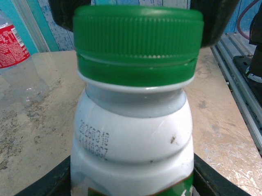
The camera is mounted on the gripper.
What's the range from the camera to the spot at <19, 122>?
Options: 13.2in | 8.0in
13.2in
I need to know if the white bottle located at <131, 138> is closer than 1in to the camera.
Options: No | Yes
No
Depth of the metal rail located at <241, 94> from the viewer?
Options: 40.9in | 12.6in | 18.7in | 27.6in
12.6in
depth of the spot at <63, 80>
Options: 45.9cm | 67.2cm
45.9cm
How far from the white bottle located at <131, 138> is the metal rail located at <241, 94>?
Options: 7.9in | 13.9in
13.9in
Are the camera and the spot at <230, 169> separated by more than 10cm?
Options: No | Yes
Yes
